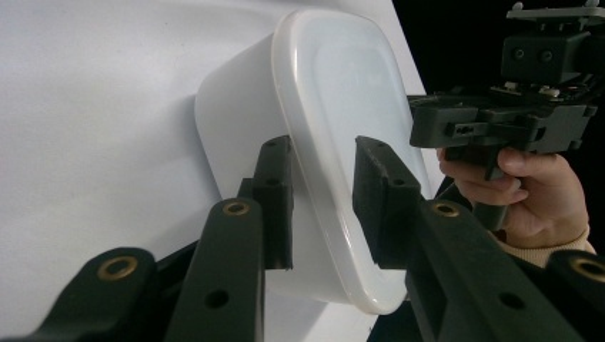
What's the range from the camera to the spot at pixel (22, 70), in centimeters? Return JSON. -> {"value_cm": 10.0}
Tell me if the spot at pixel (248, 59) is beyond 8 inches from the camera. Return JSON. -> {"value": false}
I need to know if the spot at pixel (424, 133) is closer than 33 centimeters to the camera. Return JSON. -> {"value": true}
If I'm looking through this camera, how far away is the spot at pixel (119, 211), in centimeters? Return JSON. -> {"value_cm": 11.2}
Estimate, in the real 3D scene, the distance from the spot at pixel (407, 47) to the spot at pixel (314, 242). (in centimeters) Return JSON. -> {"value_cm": 49.0}
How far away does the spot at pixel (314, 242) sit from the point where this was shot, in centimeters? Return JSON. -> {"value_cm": 10.6}
